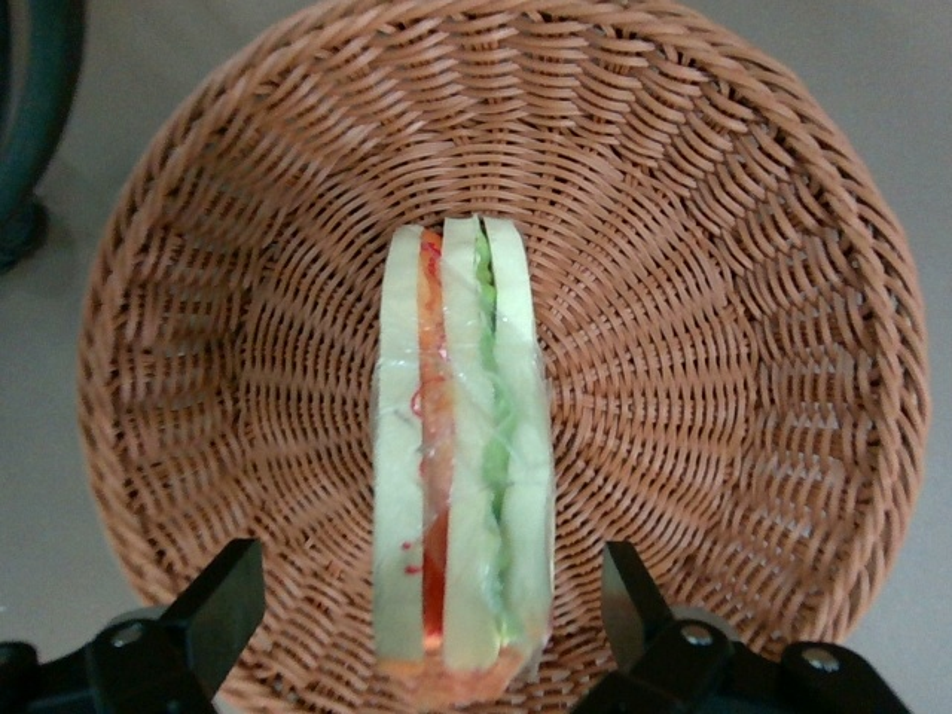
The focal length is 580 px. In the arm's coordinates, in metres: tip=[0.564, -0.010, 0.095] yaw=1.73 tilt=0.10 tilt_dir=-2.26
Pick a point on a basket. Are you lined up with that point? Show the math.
Basket: pixel (714, 223)
Where the gripper would land: (437, 549)
Offset right in the image ~ 0.099 m
Offset up in the image ~ 0.100 m
Image right, in the arm's axes = (cos(yaw), sin(yaw)) = (cos(1.73), sin(1.73)) = (-0.159, 0.987)
Image up, in the arm's axes = (-sin(yaw), cos(yaw)) = (-0.987, -0.159)
Move = offset right * image right + offset up * image up = 0.099 * (-0.159, 0.987) + 0.100 * (-0.987, -0.159) = (-0.114, 0.082) m
Goal = tip + move = (0.564, -0.010) + (-0.114, 0.082) = (0.450, 0.072) m
Distance to move = sqrt((-0.114)**2 + 0.082**2) = 0.140 m
Lined up (within 0.02 m)? 0.140 >= 0.02, so no
